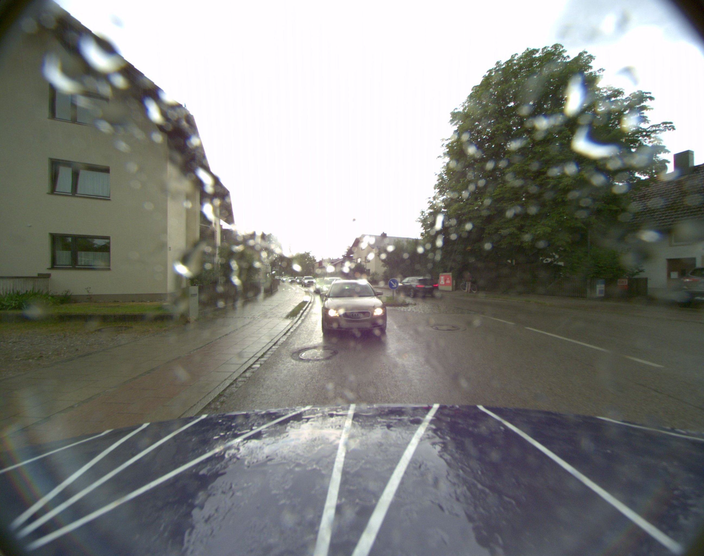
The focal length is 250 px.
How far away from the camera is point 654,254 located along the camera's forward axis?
43.6ft

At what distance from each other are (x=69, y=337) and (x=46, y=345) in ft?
2.29

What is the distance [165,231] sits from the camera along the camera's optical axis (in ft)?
36.3

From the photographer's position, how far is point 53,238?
9.72 m

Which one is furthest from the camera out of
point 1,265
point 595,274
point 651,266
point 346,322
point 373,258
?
point 373,258

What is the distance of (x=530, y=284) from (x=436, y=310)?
814 centimetres

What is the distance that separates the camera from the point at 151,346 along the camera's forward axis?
5.84m

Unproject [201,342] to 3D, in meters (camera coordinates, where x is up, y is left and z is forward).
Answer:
(-1.55, 3.80, 6.19)

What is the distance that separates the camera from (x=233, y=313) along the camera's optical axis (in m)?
10.2

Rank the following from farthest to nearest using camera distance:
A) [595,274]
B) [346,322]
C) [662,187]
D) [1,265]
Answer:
[662,187]
[595,274]
[1,265]
[346,322]

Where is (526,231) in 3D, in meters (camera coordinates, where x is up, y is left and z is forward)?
(2.61, -9.21, 13.13)

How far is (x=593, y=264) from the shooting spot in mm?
11701

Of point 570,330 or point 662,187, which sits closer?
point 570,330

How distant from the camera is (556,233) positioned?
12.6 m

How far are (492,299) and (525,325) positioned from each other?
24.1 feet

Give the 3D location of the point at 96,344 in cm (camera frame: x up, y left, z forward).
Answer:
(-148, 596, 573)

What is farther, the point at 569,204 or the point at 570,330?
the point at 569,204

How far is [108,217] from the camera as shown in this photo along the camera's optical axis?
1031cm

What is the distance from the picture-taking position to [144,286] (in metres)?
10.8

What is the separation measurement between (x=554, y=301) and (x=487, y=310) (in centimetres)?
499

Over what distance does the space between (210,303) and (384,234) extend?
47.7m

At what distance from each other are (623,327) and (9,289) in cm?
1900

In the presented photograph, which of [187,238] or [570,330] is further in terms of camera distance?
[187,238]
